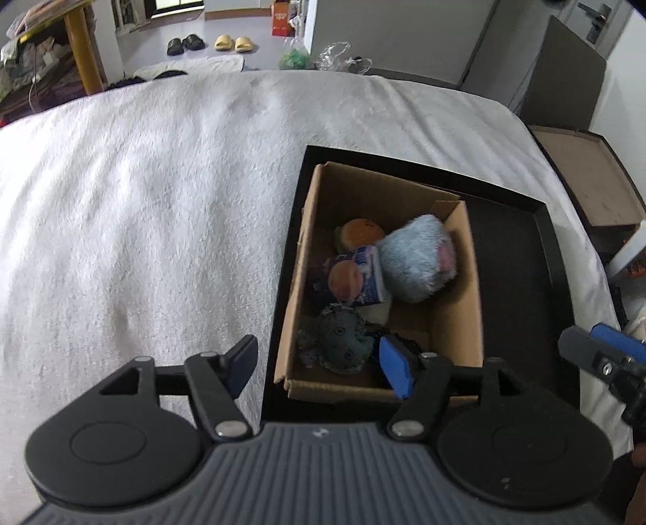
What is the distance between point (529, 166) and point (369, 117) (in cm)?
34.6

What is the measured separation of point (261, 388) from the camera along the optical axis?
0.256 m

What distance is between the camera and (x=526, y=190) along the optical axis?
44.6 cm

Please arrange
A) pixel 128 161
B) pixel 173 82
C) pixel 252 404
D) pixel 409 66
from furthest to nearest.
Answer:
pixel 409 66
pixel 173 82
pixel 128 161
pixel 252 404

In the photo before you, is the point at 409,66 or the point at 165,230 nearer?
the point at 165,230

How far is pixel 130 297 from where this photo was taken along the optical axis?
283 millimetres

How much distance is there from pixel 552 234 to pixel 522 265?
0.089 m

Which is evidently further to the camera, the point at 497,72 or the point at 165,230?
the point at 497,72

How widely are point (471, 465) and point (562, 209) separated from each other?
2.022 ft

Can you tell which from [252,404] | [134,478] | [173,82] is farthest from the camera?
[173,82]

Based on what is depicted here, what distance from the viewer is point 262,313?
0.958 feet

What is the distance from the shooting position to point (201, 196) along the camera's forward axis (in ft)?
1.167

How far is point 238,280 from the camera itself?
30.6 centimetres

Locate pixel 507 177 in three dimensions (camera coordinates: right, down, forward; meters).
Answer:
(0.345, -0.165, 0.453)

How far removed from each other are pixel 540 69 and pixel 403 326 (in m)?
0.810

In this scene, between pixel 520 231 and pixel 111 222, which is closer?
pixel 111 222

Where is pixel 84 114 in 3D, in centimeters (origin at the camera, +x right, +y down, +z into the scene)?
(-50.3, -32.8, 42.9)

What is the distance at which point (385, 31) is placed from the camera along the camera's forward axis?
110.3 centimetres

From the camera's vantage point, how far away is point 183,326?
27.4cm

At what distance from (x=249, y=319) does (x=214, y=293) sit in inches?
1.83

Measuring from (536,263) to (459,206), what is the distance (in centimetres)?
21.8

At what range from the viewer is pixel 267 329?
285mm

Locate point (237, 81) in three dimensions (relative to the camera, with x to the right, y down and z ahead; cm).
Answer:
(-16.4, -37.4, 50.1)
